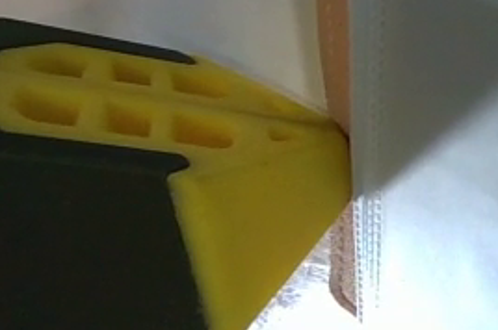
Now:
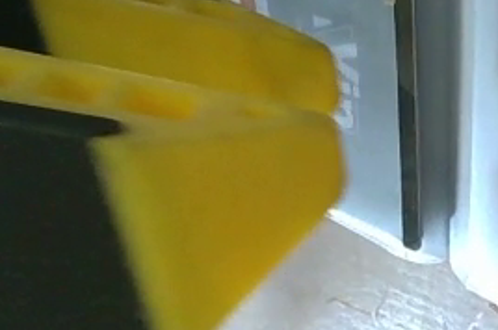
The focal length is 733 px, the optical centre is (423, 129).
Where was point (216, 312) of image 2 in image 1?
moved
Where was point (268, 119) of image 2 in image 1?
moved
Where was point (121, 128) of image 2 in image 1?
moved
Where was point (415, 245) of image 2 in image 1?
out of view
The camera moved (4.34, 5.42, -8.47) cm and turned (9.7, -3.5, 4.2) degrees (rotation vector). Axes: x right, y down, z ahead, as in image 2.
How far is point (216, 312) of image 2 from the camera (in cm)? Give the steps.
Match in image 1: it moved, so can't triangulate
Depth ≈ 10.3 cm
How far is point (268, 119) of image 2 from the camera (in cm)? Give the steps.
Match in image 1: it moved, so can't triangulate
Depth ≈ 10.8 cm
